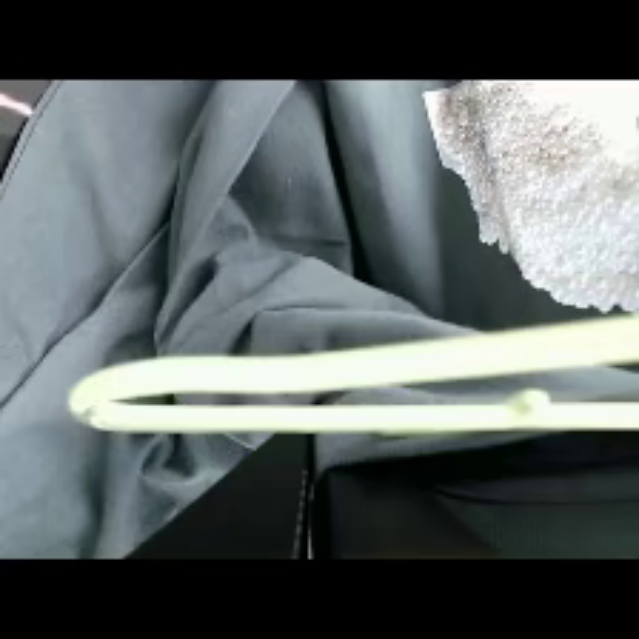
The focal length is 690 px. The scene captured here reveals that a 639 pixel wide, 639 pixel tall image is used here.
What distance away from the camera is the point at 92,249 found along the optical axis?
0.915ft

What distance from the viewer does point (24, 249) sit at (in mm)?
266

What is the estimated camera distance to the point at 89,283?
0.279m

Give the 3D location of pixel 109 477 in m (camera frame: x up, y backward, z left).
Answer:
(-0.061, -0.281, 0.077)

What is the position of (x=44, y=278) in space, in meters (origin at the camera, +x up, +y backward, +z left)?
(0.021, -0.270, 0.100)

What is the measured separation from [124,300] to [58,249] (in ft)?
0.108

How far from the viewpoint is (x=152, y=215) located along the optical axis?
0.952ft

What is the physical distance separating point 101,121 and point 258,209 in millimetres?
77

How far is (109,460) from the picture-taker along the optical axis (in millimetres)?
280

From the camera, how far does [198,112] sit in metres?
0.292

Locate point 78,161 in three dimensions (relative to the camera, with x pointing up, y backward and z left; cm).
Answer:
(6.7, -27.2, 8.7)

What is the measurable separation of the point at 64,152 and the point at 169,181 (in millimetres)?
44

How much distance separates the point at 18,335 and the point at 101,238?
0.051 m

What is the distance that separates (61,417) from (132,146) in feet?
0.372

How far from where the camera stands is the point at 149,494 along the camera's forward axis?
0.938 ft

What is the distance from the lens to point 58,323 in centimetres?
27.3

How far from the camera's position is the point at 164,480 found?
0.941ft

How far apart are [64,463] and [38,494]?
15 millimetres
